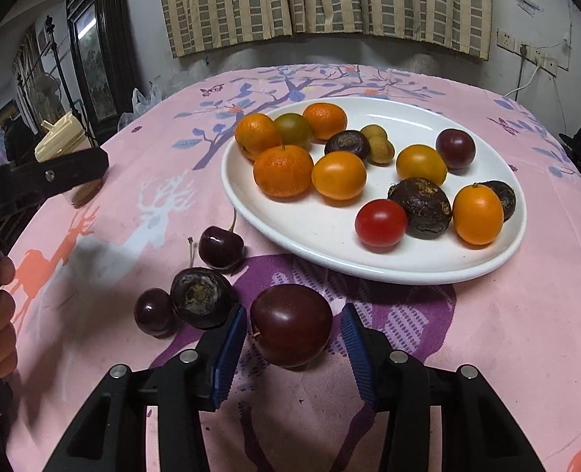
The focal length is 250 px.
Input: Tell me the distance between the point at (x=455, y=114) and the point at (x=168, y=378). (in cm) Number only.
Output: 46.6
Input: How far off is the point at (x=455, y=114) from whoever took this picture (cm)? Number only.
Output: 30.5
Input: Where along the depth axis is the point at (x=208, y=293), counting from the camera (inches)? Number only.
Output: 4.9
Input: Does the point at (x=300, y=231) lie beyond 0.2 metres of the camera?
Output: No.
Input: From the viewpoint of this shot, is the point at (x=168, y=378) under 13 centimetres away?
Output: Yes.
